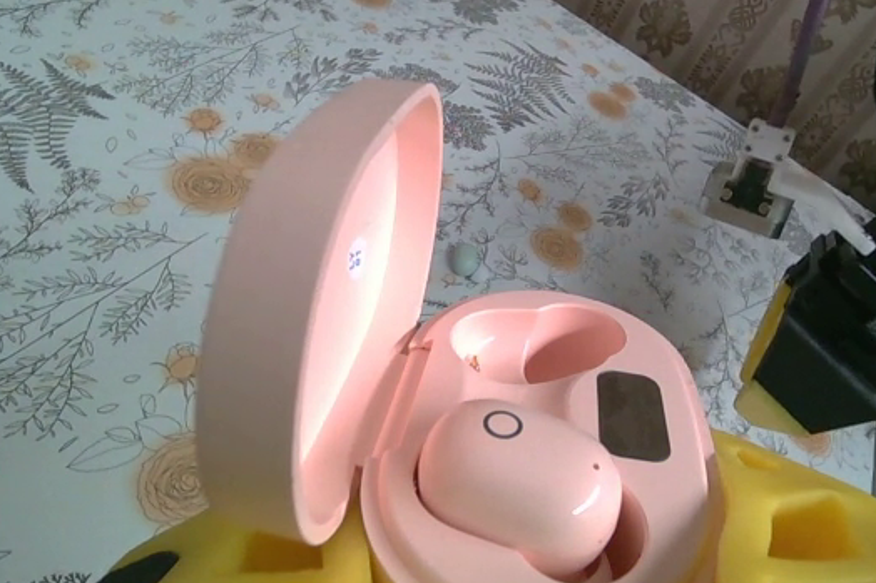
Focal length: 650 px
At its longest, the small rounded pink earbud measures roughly 2.1 cm.
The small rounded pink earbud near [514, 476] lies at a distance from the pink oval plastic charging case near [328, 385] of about 2.4 cm.
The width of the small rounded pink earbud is 1.4 cm.
